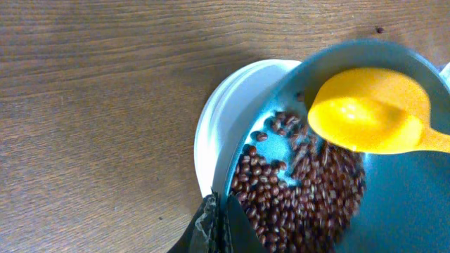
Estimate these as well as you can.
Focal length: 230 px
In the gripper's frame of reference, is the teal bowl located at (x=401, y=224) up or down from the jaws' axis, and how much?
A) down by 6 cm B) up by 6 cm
A) down by 6 cm
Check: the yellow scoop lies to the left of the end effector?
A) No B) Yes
A) No
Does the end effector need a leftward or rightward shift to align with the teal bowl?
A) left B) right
B) right
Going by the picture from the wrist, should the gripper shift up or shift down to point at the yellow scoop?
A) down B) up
B) up
